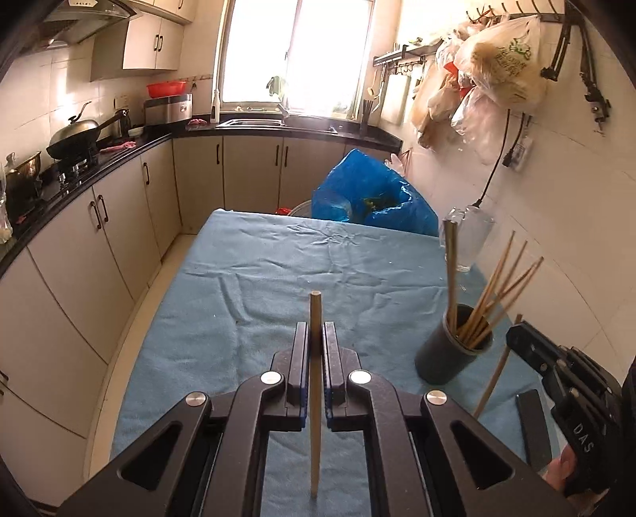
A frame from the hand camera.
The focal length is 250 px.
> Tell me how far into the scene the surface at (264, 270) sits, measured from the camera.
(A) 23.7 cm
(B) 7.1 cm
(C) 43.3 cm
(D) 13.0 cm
(C) 43.3 cm
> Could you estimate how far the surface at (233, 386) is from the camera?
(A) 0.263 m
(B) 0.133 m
(A) 0.263 m
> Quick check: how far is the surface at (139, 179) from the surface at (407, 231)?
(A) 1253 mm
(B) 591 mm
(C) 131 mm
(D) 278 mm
(A) 1253 mm
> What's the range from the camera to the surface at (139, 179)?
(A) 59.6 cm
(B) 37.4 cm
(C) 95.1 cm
(C) 95.1 cm
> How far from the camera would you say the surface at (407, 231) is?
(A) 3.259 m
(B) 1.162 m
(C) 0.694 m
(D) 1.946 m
(C) 0.694 m
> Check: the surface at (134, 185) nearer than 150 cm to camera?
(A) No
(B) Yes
(B) Yes
